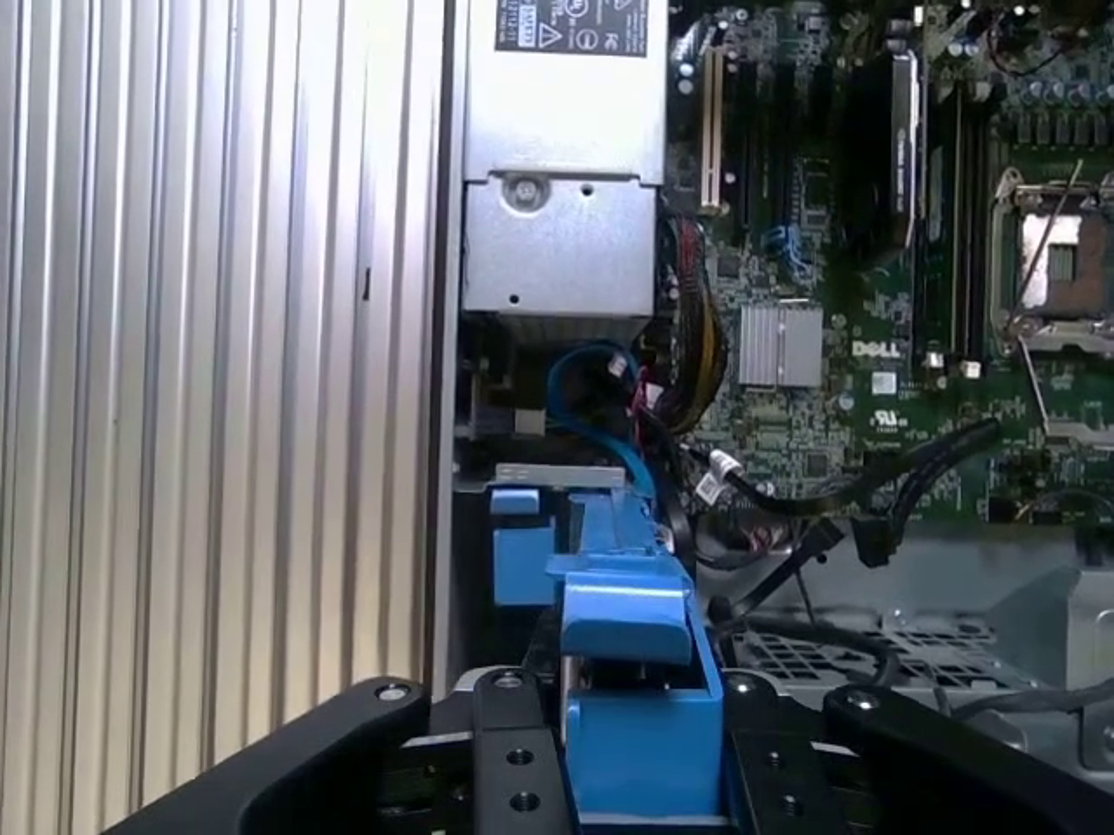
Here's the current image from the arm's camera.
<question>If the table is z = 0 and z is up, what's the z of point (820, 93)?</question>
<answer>2.5 cm</answer>
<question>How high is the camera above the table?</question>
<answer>38.7 cm</answer>
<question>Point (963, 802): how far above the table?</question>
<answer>29.6 cm</answer>
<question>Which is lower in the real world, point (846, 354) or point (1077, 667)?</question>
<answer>point (846, 354)</answer>
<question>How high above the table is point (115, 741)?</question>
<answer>0.0 cm</answer>
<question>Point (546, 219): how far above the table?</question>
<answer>16.4 cm</answer>
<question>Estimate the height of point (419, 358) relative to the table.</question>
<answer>0.0 cm</answer>
